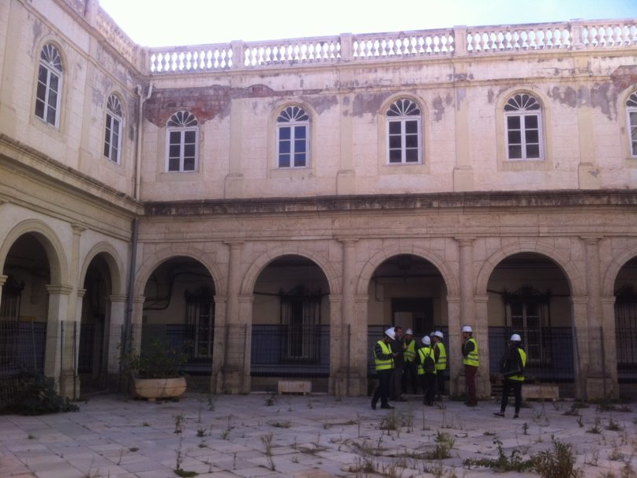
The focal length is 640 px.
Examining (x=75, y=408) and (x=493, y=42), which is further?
(x=493, y=42)

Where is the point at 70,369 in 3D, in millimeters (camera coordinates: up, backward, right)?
(-2854, -14051, -5433)

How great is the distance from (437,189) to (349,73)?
3.85 meters

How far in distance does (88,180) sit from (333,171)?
19.6 ft

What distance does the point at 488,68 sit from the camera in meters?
16.3

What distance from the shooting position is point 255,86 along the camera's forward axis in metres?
17.1

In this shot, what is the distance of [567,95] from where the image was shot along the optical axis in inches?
629

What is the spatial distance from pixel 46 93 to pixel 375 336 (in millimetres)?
9957

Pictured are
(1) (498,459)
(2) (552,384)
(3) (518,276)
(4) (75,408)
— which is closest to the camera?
(1) (498,459)

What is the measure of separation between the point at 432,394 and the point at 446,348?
3.43 meters

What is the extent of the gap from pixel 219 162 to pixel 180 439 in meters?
9.30

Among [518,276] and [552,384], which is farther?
[518,276]

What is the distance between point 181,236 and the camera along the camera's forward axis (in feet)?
55.3

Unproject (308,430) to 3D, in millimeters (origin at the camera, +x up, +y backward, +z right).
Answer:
(-3042, -10211, -163)

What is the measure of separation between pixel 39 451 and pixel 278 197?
943 centimetres

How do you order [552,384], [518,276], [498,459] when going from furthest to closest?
[518,276]
[552,384]
[498,459]

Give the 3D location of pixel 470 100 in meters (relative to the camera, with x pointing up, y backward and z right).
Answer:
(3.51, -16.28, 3.87)

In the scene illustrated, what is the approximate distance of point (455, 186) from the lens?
15.9 m

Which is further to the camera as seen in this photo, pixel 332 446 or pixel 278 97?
pixel 278 97

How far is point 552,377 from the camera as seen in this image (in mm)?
17301

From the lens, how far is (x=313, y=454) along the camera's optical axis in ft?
26.8

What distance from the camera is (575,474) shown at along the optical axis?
6482 mm

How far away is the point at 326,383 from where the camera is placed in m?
17.8
